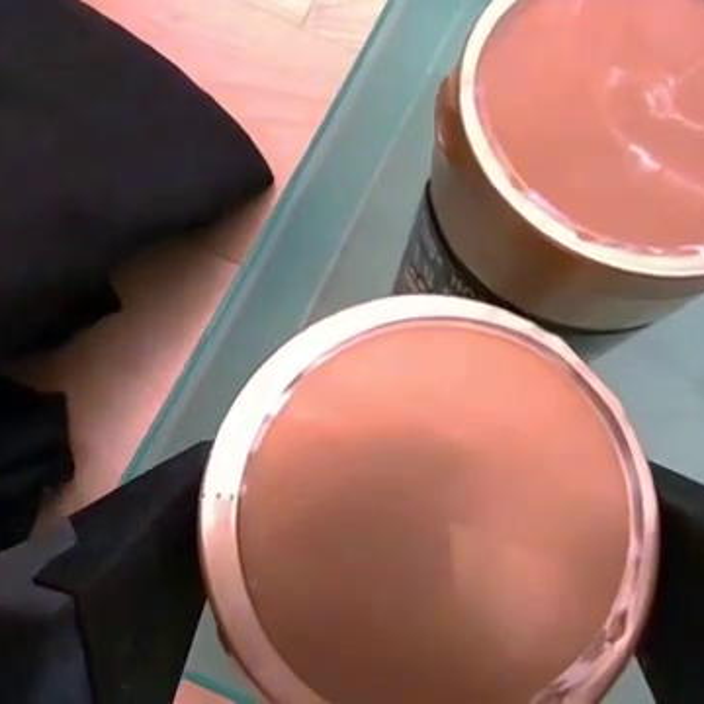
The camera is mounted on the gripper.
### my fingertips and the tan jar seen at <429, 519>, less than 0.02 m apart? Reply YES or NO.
NO

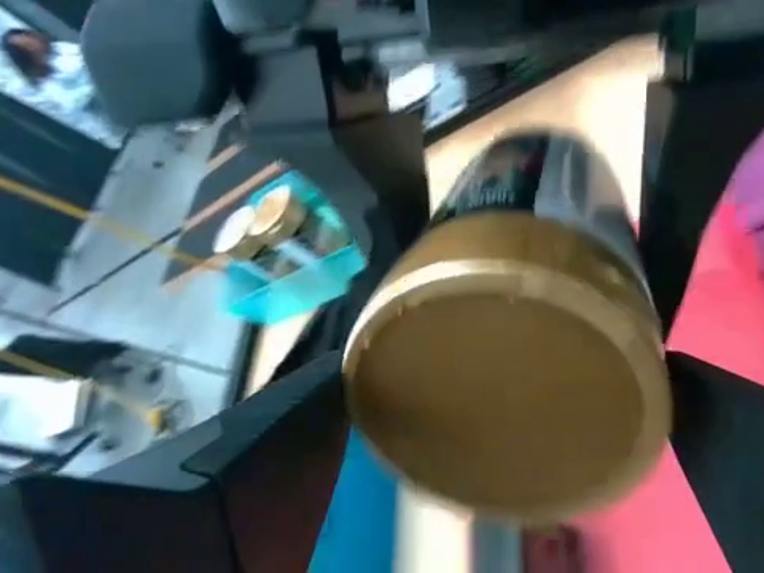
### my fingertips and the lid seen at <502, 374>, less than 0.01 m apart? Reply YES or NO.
NO

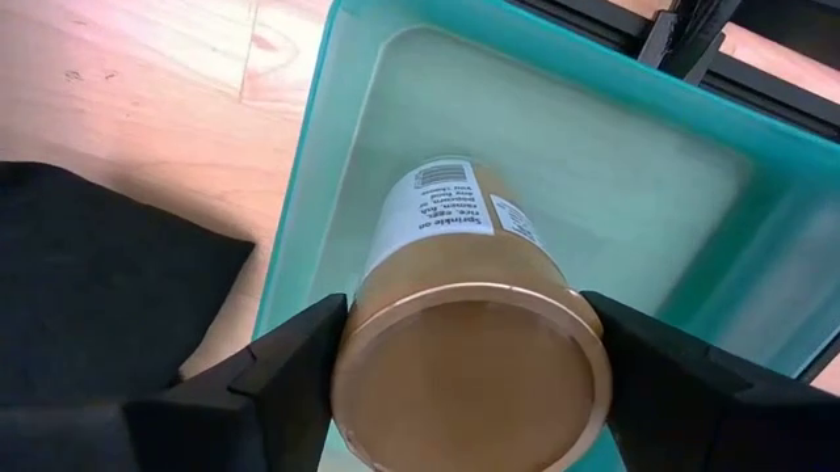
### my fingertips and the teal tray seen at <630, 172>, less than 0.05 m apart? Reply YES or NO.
NO

